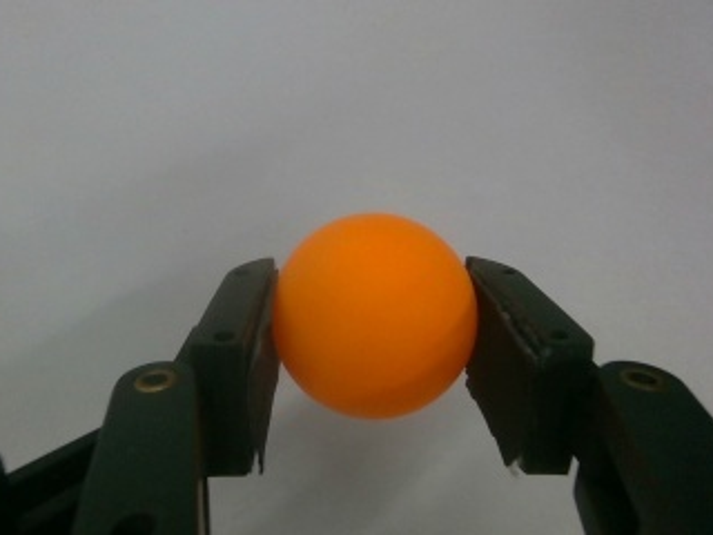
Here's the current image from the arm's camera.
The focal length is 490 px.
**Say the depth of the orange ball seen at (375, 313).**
7.2 centimetres

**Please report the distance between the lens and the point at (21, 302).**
14.5 centimetres

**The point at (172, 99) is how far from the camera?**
19.9 centimetres

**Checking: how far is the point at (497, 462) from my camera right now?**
14.9 centimetres

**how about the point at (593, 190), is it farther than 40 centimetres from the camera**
Nope

